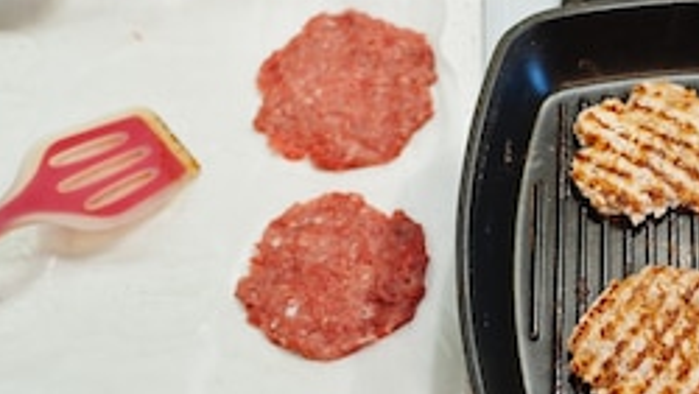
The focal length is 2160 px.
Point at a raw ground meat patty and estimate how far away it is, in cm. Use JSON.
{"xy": [334, 278], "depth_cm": 112.0}
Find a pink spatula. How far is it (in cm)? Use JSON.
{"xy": [40, 194], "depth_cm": 112.8}
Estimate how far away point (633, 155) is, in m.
1.104
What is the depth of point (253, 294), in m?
1.123
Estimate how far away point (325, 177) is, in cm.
116.0
